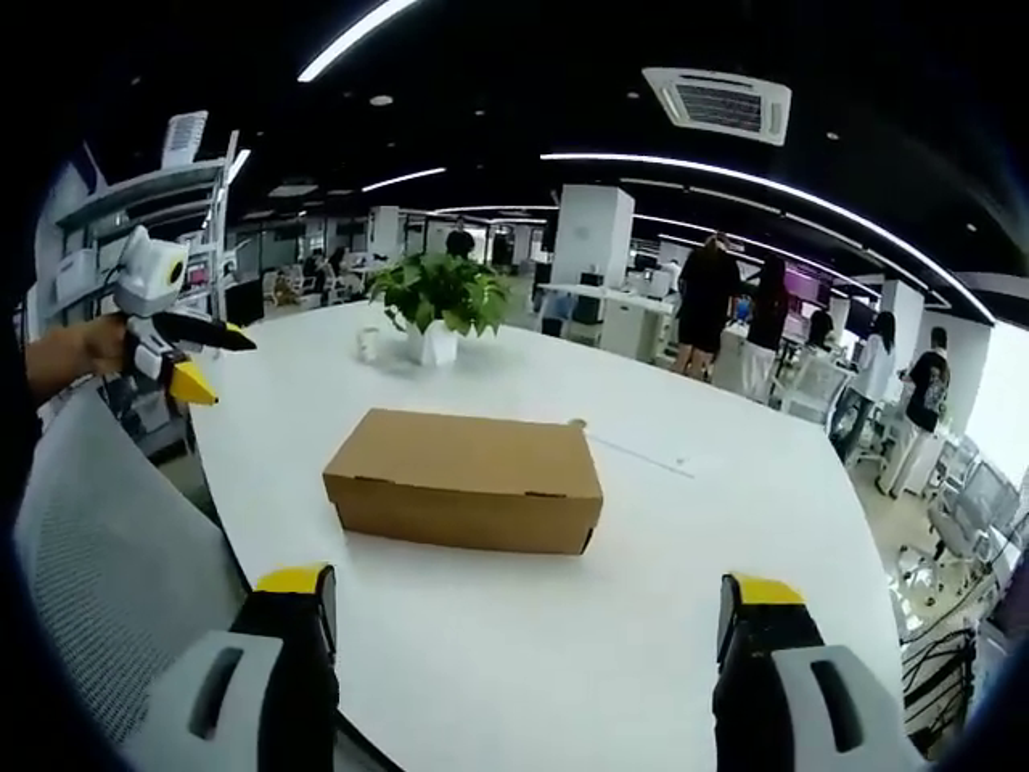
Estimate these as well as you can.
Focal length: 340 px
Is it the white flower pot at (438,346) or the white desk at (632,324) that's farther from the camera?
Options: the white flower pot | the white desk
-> the white desk
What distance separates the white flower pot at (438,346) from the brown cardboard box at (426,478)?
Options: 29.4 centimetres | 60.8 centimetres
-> 60.8 centimetres
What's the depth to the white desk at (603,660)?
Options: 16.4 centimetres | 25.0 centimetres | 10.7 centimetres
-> 25.0 centimetres
